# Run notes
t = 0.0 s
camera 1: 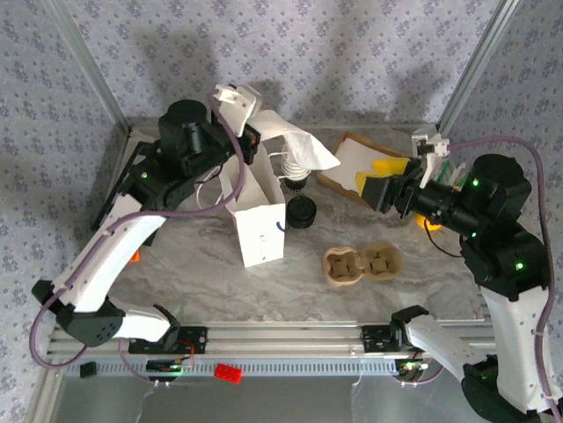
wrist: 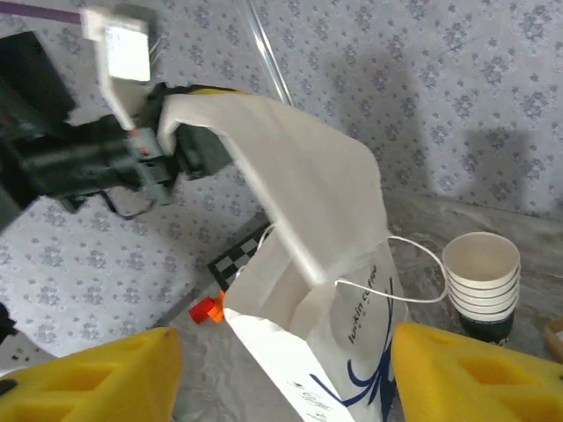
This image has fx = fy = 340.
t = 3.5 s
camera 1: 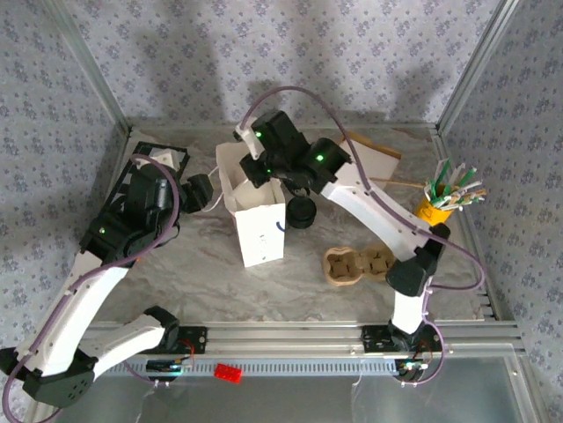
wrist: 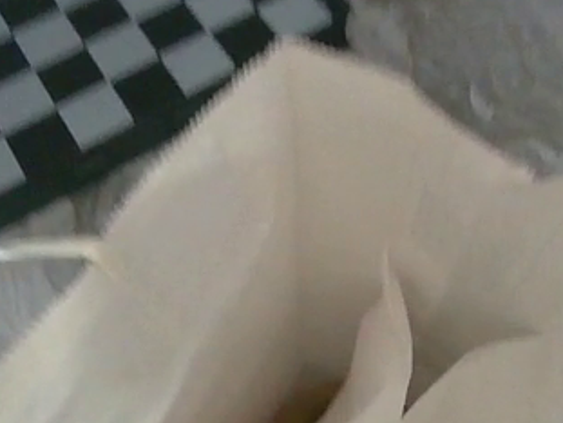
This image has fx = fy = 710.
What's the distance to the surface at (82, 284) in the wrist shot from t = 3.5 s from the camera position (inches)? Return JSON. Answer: {"answer_in": 5.6}
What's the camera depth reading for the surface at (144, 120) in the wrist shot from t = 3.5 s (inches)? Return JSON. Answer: {"answer_in": 19.1}
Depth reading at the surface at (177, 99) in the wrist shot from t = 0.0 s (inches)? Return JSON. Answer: {"answer_in": 9.8}
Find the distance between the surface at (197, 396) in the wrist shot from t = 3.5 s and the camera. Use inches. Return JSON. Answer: {"answer_in": 7.5}
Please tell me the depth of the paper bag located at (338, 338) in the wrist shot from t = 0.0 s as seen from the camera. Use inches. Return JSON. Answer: {"answer_in": 13.8}
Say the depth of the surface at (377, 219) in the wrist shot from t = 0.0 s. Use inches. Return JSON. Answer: {"answer_in": 10.8}
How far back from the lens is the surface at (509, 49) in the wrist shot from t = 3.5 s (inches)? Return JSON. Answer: {"answer_in": 21.6}
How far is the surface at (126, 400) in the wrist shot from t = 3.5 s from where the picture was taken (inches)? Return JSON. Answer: {"answer_in": 6.3}
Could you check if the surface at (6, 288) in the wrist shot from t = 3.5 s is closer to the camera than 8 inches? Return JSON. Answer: {"answer": false}
